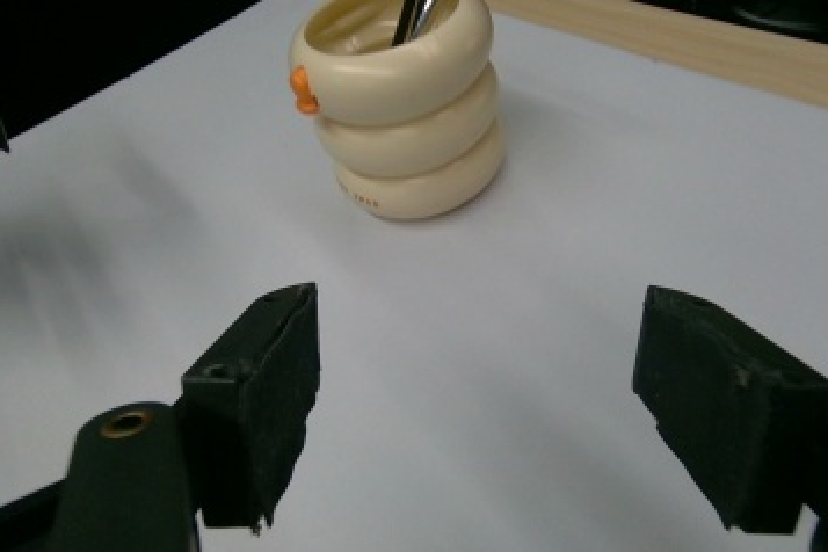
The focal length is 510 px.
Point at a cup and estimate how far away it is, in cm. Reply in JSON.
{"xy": [400, 100], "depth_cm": 22.3}
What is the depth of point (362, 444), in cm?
21.9
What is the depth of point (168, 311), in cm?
29.3
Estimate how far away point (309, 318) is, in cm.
9.2
